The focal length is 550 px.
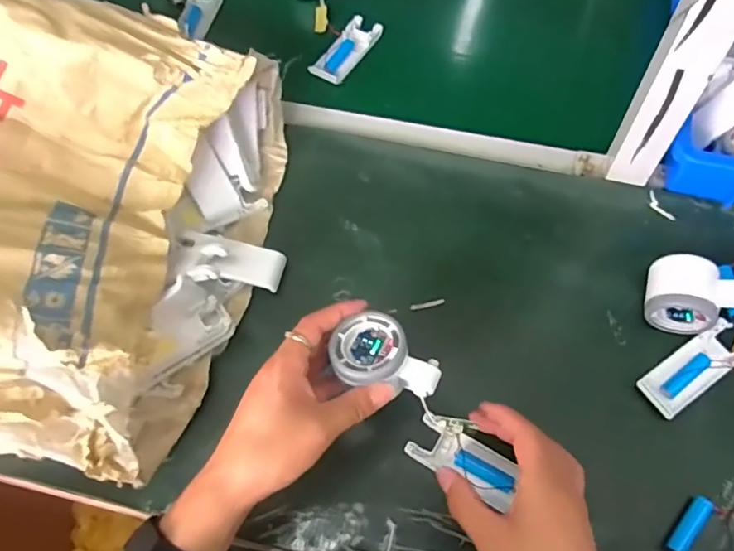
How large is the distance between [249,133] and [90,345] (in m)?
0.28

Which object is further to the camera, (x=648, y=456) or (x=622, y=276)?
(x=622, y=276)

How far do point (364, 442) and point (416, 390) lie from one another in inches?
4.11

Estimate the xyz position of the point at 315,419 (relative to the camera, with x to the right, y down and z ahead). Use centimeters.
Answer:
(-3.3, 9.6, 36.8)

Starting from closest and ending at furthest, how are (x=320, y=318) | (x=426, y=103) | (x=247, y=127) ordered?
(x=320, y=318), (x=247, y=127), (x=426, y=103)

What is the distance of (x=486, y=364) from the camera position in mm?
506

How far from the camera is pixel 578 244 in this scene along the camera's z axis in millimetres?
532

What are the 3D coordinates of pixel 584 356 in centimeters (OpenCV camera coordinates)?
(20.2, 7.5, 49.4)

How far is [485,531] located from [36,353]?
0.34 m

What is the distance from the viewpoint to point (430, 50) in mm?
944

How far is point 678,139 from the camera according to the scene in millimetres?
485

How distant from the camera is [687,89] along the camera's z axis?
1.420ft

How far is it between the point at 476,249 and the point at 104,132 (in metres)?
0.36

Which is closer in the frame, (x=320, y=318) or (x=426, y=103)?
(x=320, y=318)

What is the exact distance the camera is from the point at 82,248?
473 millimetres

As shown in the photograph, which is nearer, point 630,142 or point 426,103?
point 630,142

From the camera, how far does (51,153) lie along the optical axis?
1.658ft

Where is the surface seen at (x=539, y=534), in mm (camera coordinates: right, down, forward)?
(110, 164, 339)

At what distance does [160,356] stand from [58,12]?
299mm

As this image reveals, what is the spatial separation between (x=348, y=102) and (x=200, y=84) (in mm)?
224

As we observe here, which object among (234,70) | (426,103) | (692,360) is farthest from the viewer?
(426,103)

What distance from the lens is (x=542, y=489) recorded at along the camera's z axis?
1.137 feet

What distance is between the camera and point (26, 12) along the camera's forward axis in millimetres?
473
